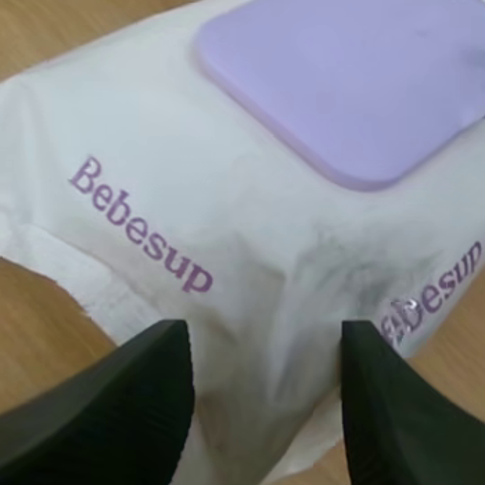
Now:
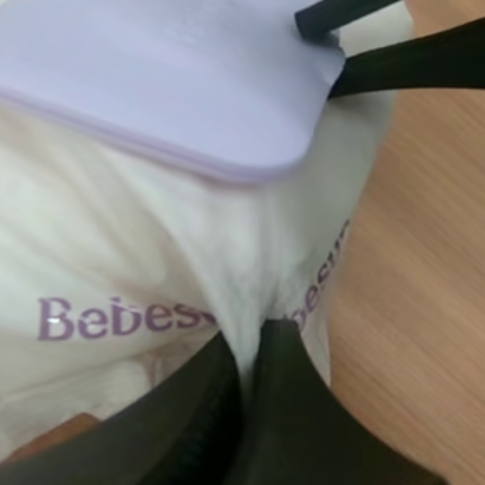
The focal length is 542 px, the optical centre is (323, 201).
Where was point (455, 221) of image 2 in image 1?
out of view
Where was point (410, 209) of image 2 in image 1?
out of view
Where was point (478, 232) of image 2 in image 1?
out of view
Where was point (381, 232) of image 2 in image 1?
out of view
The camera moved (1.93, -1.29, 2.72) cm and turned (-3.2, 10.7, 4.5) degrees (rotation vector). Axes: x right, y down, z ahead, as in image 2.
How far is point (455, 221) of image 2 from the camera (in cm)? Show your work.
Same point in image 1: out of view, so can't triangulate
Depth by eye ~ 24.7 cm
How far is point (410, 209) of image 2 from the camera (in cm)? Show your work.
Same point in image 1: out of view, so can't triangulate
Depth by eye ~ 23.9 cm
